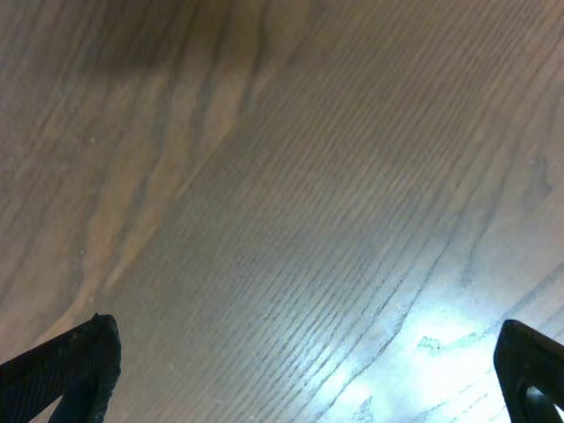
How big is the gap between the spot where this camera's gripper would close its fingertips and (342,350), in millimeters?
171

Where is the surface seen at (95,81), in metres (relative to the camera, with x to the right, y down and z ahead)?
(-0.109, -0.077, 0.230)

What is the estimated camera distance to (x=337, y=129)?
22.9 centimetres

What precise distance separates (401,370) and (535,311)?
3.86 inches

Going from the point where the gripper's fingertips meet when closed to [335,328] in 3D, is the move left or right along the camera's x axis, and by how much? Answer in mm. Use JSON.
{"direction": "right", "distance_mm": 29}

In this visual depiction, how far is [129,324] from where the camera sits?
0.25 m

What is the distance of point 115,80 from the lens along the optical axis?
23.0 centimetres

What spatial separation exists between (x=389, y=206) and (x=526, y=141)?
0.09m

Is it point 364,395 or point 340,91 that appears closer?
point 340,91

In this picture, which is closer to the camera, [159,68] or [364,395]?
[159,68]

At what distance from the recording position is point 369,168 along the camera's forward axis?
232 millimetres

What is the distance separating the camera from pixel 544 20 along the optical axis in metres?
0.21

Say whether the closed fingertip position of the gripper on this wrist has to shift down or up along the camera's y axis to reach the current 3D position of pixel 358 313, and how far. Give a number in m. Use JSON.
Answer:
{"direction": "down", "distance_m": 0.032}

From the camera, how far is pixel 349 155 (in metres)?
0.23

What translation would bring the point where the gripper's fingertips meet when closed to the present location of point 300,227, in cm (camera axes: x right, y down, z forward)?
(0.6, -2.5, 14.5)

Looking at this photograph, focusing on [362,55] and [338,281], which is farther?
[338,281]

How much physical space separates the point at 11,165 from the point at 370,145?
21.8 cm

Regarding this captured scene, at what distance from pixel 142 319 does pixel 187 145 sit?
11.6 cm

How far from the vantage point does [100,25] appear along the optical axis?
0.23 metres

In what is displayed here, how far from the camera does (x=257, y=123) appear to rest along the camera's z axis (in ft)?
0.76

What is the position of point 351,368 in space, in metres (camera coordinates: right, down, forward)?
(0.047, 0.105, 0.253)

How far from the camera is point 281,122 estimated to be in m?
0.23

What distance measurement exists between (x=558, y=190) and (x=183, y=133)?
0.24 meters

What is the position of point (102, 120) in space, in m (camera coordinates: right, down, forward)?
(-0.106, -0.054, 0.234)

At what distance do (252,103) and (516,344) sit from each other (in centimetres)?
18.7
